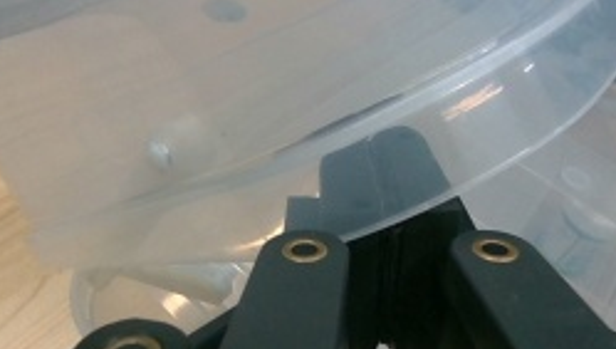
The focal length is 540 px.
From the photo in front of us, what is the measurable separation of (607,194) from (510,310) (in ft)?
1.323

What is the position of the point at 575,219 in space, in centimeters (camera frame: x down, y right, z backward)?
(3.3, 19.5, -38.5)

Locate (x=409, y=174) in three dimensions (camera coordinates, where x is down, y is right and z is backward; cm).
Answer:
(0.0, 1.7, -9.1)

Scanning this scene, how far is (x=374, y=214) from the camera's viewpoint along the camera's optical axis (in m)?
0.088

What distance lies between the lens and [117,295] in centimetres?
30.6

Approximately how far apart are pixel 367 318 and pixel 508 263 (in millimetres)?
26

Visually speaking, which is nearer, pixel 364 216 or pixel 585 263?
pixel 364 216

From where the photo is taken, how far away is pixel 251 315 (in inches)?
2.59

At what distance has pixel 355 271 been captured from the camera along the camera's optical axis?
0.088 metres

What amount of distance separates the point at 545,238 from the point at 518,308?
1.098 feet

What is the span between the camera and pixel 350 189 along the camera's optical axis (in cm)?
9.2

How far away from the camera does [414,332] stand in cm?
9.0

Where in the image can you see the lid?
(298, 65)

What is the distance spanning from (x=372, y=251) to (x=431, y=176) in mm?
16

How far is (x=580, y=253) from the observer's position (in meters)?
0.367

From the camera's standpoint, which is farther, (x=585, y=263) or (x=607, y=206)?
(x=607, y=206)

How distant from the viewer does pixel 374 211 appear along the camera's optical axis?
8.8 centimetres

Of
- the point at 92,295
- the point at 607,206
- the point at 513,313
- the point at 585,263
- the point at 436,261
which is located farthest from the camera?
the point at 607,206
